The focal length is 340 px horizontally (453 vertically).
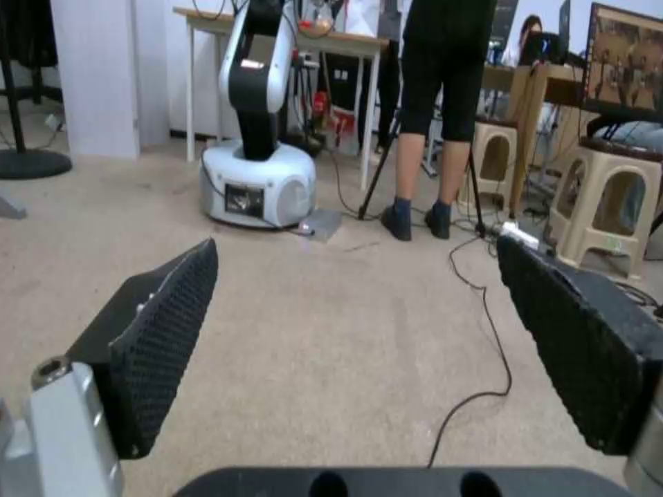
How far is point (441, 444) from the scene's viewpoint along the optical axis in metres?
0.72

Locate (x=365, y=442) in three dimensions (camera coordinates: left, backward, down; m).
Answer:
(-0.072, -0.699, 0.305)

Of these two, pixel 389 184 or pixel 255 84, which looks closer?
pixel 255 84

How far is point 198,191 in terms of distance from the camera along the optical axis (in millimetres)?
1849

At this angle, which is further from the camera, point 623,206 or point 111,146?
point 111,146

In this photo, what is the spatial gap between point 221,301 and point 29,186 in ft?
4.07

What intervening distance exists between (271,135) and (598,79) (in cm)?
163.2

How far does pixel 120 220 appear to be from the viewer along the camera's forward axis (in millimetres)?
1391

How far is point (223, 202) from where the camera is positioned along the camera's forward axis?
145.2cm

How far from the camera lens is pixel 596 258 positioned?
72.28 inches

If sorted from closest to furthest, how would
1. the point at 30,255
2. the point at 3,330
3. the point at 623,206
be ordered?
the point at 3,330
the point at 30,255
the point at 623,206

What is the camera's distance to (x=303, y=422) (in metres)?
0.71

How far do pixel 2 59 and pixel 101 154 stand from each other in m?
0.64

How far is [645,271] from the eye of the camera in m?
1.83

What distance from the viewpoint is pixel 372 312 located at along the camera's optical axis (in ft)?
3.60

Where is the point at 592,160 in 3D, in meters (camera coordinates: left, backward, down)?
(-1.318, -1.670, -0.334)

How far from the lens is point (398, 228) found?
167.2cm

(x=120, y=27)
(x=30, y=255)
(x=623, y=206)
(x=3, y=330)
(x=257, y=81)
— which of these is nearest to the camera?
(x=3, y=330)

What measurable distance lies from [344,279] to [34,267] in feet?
3.26

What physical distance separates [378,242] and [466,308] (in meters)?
0.51

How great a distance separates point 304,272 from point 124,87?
67.86 inches

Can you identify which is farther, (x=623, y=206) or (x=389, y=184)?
(x=389, y=184)

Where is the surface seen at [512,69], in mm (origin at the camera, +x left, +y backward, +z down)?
(-1597, -2922, -1188)
